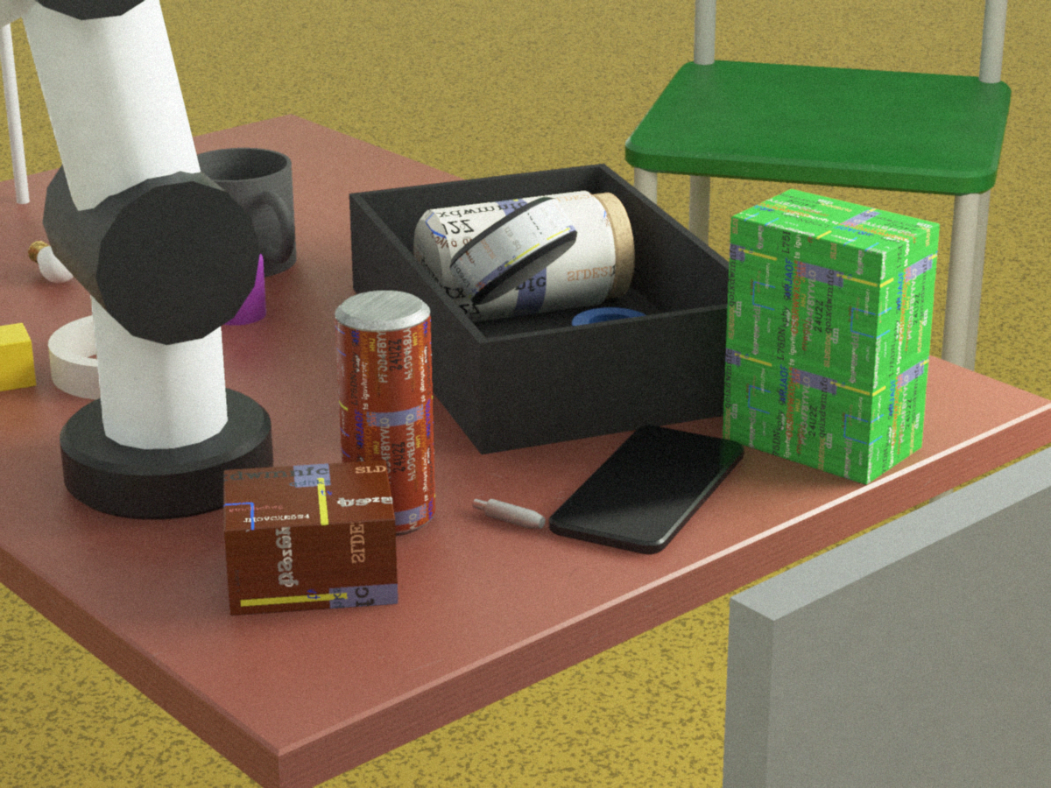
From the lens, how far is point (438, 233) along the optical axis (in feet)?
4.71

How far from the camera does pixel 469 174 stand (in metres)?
3.85

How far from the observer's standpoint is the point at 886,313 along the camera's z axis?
3.986 ft

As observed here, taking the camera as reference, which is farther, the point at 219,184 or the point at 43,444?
the point at 219,184

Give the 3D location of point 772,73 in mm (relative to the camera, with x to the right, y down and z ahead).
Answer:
(329, -427, 2775)

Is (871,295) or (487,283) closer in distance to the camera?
(871,295)

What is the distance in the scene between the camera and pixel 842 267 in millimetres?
1212

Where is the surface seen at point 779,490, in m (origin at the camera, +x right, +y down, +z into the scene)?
(0.152, 0.058, 1.248)

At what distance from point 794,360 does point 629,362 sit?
0.357ft

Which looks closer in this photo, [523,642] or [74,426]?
[523,642]

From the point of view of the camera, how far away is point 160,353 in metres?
1.20

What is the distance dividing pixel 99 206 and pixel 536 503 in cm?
30.6

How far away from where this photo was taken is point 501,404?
1285 mm

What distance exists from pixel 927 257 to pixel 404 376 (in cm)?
32.4

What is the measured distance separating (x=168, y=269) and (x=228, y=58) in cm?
353.0

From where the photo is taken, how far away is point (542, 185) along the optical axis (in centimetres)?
156.5

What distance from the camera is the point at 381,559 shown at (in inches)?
43.87
